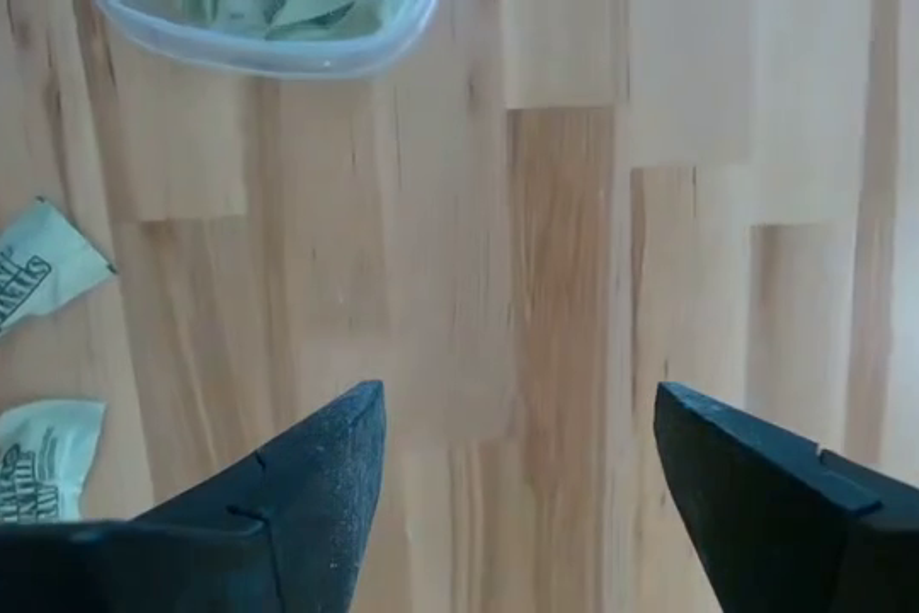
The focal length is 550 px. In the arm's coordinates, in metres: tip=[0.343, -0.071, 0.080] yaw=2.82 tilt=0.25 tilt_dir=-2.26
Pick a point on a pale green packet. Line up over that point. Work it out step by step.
Pale green packet: at (41, 266)
Where the gripper would land: (479, 330)
Gap right in the image ≈ -0.140 m
Gap up in the image ≈ 0.024 m
Image right, in the arm's axes = (cos(yaw), sin(yaw)) = (cos(2.82), sin(2.82)) = (-0.949, 0.316)
Image up, in the arm's axes = (-sin(yaw), cos(yaw)) = (-0.316, -0.949)
Move = gap right × image right + gap up × image up = -0.140 × (-0.949, 0.316) + 0.024 × (-0.316, -0.949) = (0.125, -0.067) m
Target = tip + move = (0.343, -0.071) + (0.125, -0.067) = (0.468, -0.138) m
Length of the move = √(0.125² + (-0.067)²) = 0.142 m
Lined up before moving (within 0.02 m)? 0.142 ≥ 0.02, so no
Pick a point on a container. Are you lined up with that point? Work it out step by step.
Container: at (348, 58)
Where the gripper would land: (479, 330)
Gap right in the image ≈ -0.044 m
Gap up in the image ≈ 0.090 m
Image right, in the arm's axes = (cos(yaw), sin(yaw)) = (cos(2.82), sin(2.82)) = (-0.949, 0.316)
Image up, in the arm's axes = (-sin(yaw), cos(yaw)) = (-0.316, -0.949)
Move = gap right × image right + gap up × image up = -0.044 × (-0.949, 0.316) + 0.090 × (-0.316, -0.949) = (0.013, -0.099) m
Target = tip + move = (0.343, -0.071) + (0.013, -0.099) = (0.356, -0.170) m
Length of the move = √(0.013² + (-0.099)²) = 0.100 m
Lined up (within 0.02 m)? 0.100 ≥ 0.02, so no
